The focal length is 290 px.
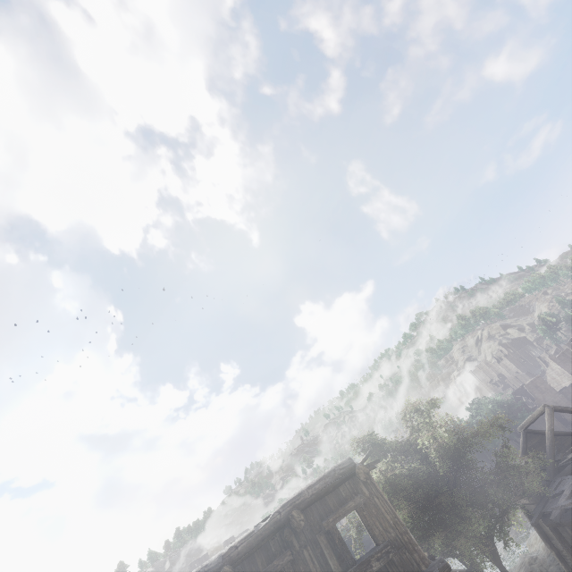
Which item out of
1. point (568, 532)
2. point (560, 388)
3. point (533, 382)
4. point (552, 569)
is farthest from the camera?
point (560, 388)

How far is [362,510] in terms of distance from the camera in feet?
26.2

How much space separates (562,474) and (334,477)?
63.5 feet

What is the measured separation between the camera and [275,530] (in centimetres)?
788

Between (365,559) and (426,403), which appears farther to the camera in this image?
(426,403)

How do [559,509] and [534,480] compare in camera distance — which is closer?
[559,509]

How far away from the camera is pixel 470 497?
19500mm

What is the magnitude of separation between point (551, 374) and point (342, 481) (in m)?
80.7

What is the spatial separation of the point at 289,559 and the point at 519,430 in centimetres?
2637

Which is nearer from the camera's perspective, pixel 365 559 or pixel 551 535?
pixel 365 559

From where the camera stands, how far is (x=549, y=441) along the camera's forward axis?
63.0 ft

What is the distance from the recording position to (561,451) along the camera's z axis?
74.3 ft

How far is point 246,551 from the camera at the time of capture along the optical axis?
7.65m

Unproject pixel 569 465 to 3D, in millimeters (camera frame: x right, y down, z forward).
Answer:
(18076, 11415, 18219)

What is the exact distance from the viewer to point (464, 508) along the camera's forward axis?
16.6 metres

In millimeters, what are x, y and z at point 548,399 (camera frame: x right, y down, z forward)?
(52710, 22718, 57469)

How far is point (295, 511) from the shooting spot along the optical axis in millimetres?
8062

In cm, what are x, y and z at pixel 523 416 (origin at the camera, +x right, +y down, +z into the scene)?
(4628, 2554, 5578)

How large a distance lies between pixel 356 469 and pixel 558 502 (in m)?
15.0

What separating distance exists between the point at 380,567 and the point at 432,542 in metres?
14.2

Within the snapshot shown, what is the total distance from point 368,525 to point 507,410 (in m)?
67.9

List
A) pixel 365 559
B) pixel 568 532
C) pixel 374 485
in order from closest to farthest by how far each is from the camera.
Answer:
pixel 365 559
pixel 374 485
pixel 568 532

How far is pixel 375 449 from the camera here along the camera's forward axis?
21.9 m
